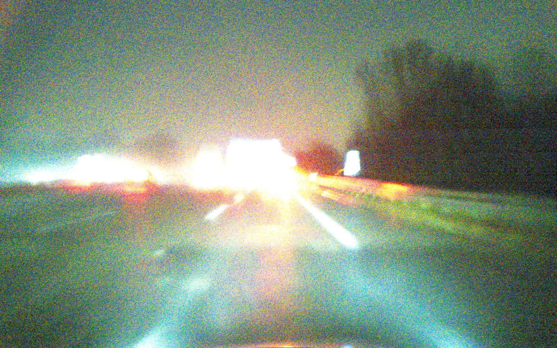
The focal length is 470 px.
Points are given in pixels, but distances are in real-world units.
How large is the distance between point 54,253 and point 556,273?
338 inches

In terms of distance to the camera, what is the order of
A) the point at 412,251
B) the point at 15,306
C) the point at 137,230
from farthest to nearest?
the point at 137,230
the point at 412,251
the point at 15,306

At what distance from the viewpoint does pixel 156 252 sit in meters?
8.85

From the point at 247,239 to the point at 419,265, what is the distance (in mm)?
4242

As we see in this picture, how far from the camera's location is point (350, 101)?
38.8 m

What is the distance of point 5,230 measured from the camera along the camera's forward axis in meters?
12.2

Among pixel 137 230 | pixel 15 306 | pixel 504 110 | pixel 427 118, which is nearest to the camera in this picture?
pixel 15 306

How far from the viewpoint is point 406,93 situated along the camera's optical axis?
84.4 feet

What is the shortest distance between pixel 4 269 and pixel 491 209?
36.7ft

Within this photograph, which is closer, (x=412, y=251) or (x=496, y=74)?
(x=412, y=251)

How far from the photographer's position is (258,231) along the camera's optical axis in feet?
39.3

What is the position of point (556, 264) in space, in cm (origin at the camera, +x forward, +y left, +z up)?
(798, -466, -151)

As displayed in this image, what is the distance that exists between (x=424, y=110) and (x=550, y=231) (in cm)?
1654

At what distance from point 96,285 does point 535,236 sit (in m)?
8.18

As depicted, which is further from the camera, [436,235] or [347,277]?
[436,235]

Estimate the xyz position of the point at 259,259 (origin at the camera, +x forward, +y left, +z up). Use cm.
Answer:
(829, 41, -149)

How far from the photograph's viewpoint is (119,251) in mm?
8888

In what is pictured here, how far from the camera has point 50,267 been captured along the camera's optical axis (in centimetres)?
747

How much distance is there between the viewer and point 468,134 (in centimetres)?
2286

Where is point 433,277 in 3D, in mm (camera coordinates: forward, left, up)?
(6956, -2230, -1504)

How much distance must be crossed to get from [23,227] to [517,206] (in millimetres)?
12727

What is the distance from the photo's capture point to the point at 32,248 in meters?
9.10
